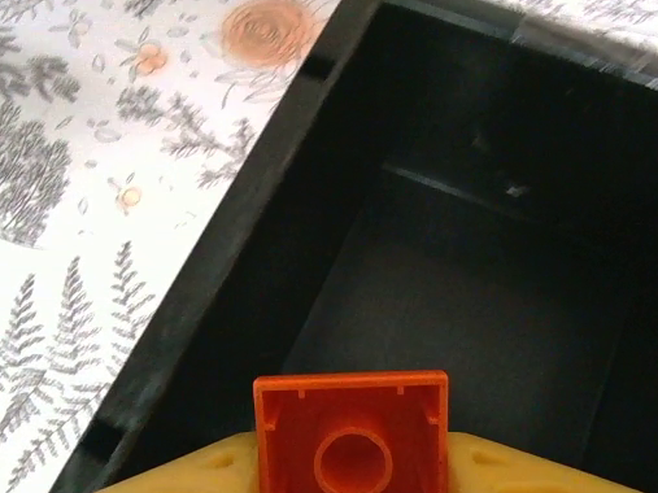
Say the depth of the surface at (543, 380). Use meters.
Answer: 0.159
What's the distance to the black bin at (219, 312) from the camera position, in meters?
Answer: 0.105
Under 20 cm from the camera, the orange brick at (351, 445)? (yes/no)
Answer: Yes
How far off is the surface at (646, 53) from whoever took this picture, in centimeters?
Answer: 11.2
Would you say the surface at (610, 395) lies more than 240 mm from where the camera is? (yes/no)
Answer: No
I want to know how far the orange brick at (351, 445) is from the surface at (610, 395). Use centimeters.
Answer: 11.0
